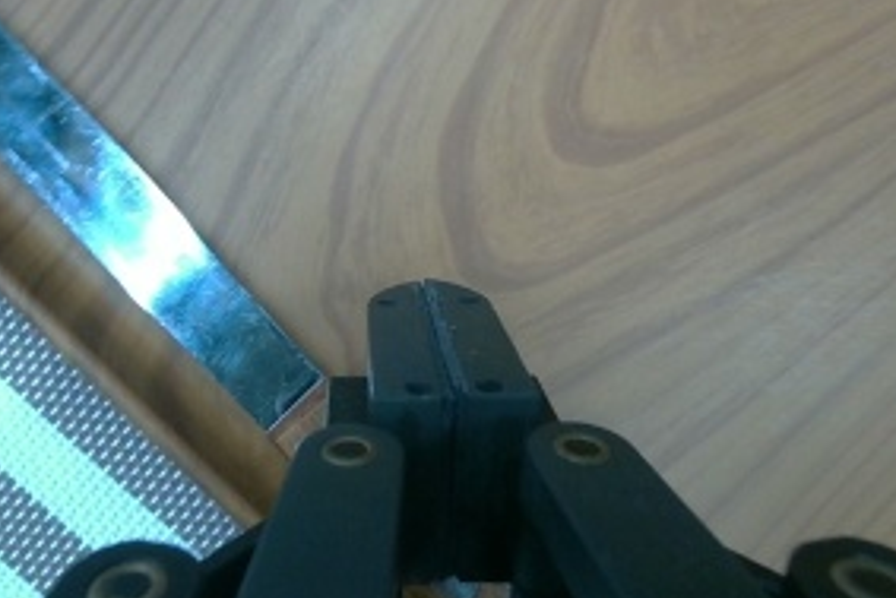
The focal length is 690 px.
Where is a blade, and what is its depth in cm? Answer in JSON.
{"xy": [39, 128], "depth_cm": 11.2}
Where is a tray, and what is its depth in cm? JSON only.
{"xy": [672, 124], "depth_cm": 11.7}
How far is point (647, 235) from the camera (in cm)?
11.6
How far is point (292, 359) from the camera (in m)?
0.11
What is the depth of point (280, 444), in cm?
11.3
